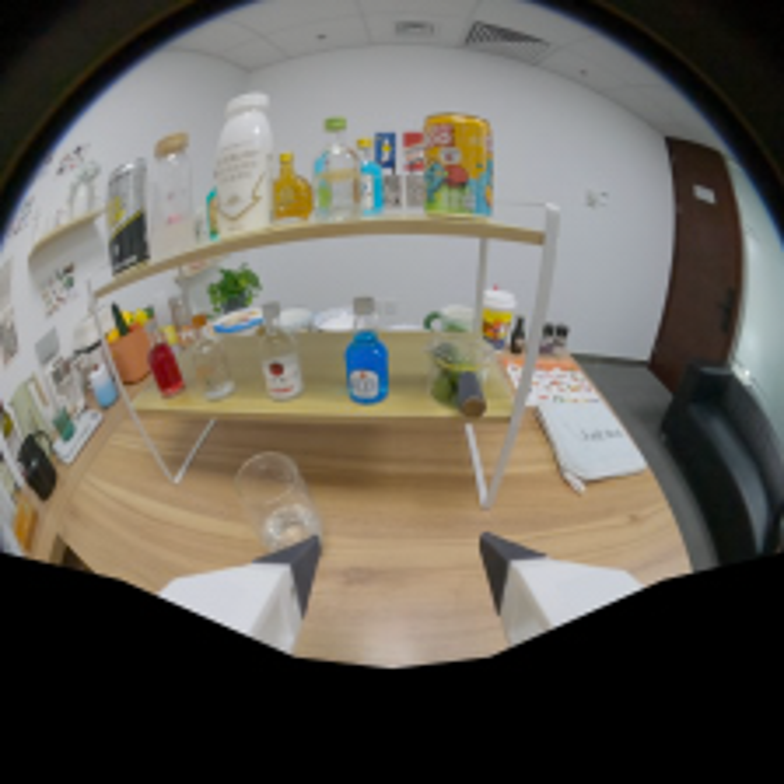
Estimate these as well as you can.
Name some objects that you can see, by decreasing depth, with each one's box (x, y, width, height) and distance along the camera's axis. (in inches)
1. green potted plant: [206, 262, 56, 53]; 51.5 in
2. clear glass bottle: [168, 298, 28, 52]; 25.8 in
3. two-tier wooden shelf: [91, 203, 469, 305]; 12.1 in
4. red liquid bottle: [147, 322, 39, 77]; 11.7 in
5. clear glass bottle: [189, 315, 45, 84]; 11.1 in
6. clear glass bottle: [259, 301, 45, 101]; 11.0 in
7. clear glass bottle: [273, 150, 39, 70]; 10.8 in
8. clear glass bottle: [346, 298, 42, 108]; 10.6 in
9. clear glass bottle: [357, 136, 28, 81]; 10.5 in
10. clear drinking glass: [234, 452, 88, 101]; 9.2 in
11. clear glass bottle: [315, 116, 45, 104]; 7.1 in
12. yellow beverage can: [424, 112, 70, 105]; 6.3 in

